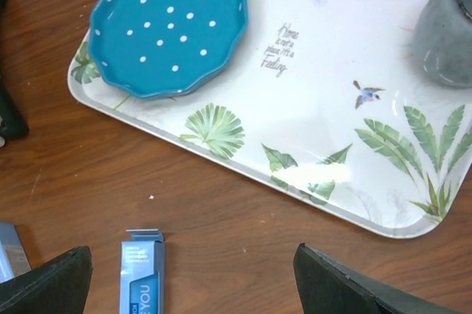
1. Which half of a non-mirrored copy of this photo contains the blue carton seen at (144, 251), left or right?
Left.
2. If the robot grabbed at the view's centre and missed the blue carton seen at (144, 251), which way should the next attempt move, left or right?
Left.
